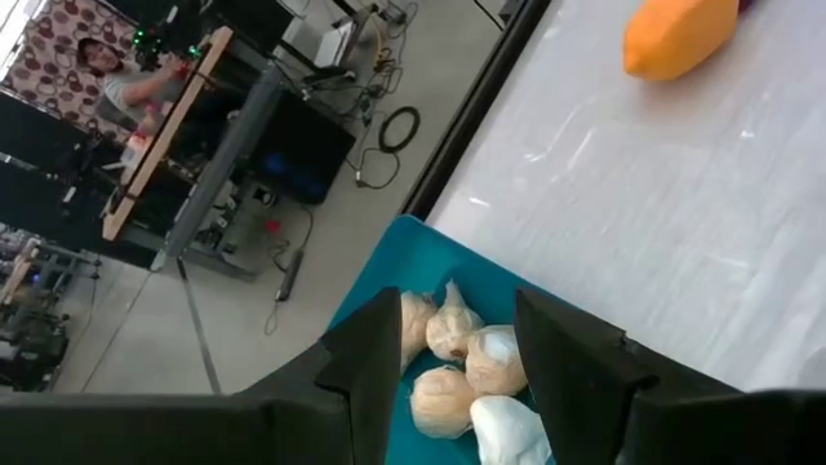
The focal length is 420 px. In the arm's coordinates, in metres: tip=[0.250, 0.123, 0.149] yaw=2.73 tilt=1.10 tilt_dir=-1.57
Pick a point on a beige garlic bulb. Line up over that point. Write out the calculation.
Beige garlic bulb: pixel (494, 372)
Going straight down, the gripper lands at: (635, 413)
Gap right in the image ≈ -0.060 m
Gap up in the image ≈ 0.025 m
Image right, in the arm's axes = (cos(yaw), sin(yaw)) = (cos(2.73), sin(2.73)) = (-0.916, 0.400)
Image up, in the arm's axes = (-sin(yaw), cos(yaw)) = (-0.400, -0.916)
Move = gap right × image right + gap up × image up = -0.060 × (-0.916, 0.400) + 0.025 × (-0.400, -0.916) = (0.045, -0.047) m
New position = tip + move = (0.250, 0.123) + (0.045, -0.047) = (0.295, 0.076) m
Distance to move = √(0.045² + (-0.047)²) = 0.065 m
Already lined up (within 0.02 m)? 0.065 ≥ 0.02, so no
